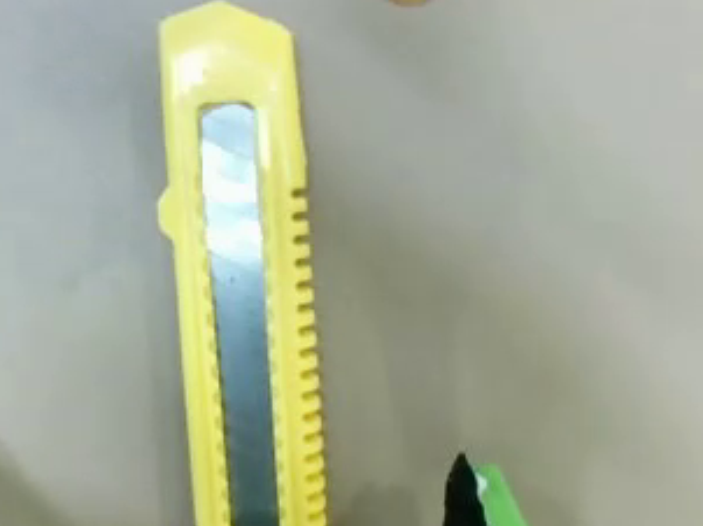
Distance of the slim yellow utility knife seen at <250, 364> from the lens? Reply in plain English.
The depth is 0.148 m.

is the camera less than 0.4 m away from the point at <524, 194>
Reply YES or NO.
YES

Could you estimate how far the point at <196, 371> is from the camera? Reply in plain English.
0.146 m, roughly.

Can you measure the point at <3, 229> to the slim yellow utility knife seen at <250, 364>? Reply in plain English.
Around 0.051 m, point to point.

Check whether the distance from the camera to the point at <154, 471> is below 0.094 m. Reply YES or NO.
NO

